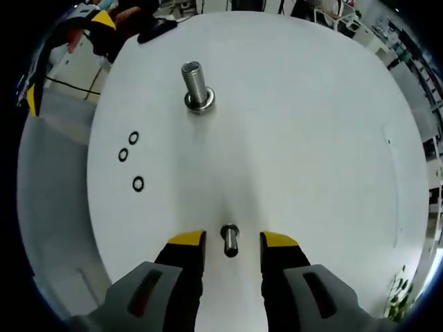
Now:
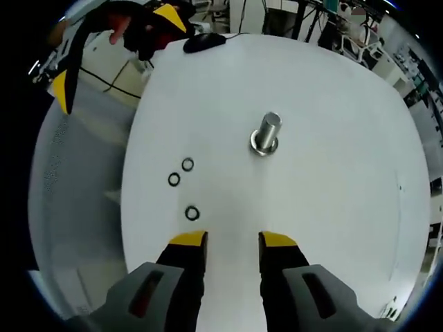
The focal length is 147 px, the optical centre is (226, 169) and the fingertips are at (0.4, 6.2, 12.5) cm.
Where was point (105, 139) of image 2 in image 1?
[78, 140]
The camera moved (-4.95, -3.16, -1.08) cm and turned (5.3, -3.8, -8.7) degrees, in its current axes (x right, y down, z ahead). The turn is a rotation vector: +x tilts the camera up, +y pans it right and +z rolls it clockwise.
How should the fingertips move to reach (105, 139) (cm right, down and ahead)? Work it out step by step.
Match in image 1: (78, 140)
Lens distortion: too large to triangulate
Estimated depth ≈ 17.7 cm
Right of the camera ≈ -19.8 cm
Down from the camera ≈ -4.9 cm
From the fingertips = (right, down, depth) − fingertips = (-19.8, -4.9, 17.7) − (0.4, 6.2, 12.5) = (-20.2, -11.1, 5.2) cm
Would closing now pinch that exact spot? no
